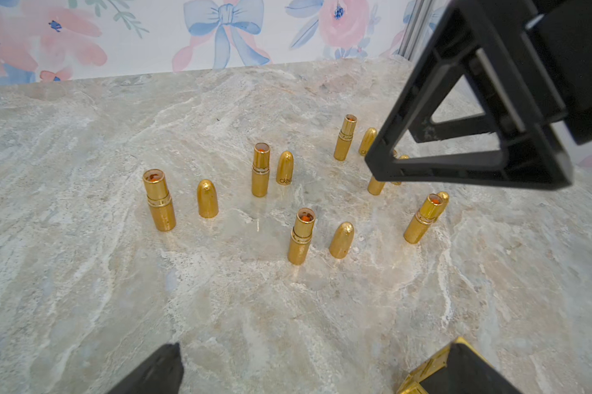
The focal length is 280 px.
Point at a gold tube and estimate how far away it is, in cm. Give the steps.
Pixel: (159, 199)
Edges: (152, 169), (167, 231)
Size in pixels = √((167 - 152)² + (231 - 169)²) = 64 px
Actual size ≈ 5.9 cm
Distance from the camera = focal length · actual size / size in pixels = 280 · 5.9 / 64 = 25.8 cm
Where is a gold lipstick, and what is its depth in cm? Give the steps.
Pixel: (260, 170)
Edges: (259, 197), (261, 142)
Size in pixels = √((261 - 259)² + (197 - 142)²) = 55 px
Actual size ≈ 6.1 cm
Distance from the camera = focal length · actual size / size in pixels = 280 · 6.1 / 55 = 31.1 cm
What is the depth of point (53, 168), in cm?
29.8
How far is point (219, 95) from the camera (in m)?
0.457
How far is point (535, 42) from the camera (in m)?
0.090
